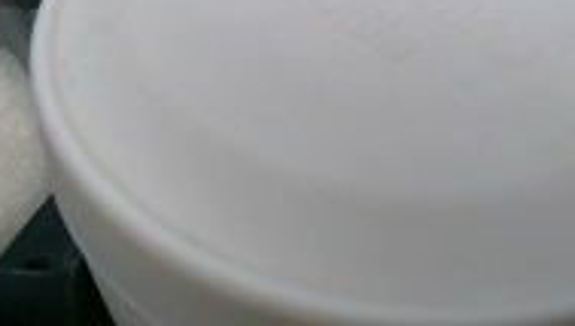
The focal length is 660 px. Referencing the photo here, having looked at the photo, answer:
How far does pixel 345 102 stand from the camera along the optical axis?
5.2 cm

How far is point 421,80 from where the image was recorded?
54 millimetres

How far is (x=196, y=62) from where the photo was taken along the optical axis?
5.4 centimetres

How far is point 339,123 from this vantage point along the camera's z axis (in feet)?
0.17

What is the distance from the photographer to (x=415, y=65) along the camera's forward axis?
0.06 m

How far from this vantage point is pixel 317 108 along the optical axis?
0.05 m
